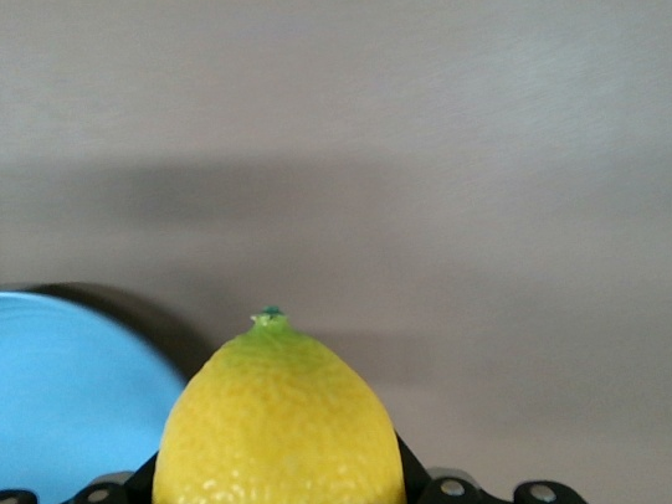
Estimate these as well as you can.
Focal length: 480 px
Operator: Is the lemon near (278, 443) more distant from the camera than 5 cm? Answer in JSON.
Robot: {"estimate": true}
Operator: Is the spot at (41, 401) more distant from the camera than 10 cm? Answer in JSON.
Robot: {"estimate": true}
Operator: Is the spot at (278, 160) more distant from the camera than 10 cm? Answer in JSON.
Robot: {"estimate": true}
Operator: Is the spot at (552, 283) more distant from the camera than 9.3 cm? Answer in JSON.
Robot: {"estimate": true}
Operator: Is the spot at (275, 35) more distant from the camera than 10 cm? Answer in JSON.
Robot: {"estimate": true}
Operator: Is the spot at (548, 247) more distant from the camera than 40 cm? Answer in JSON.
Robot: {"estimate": false}
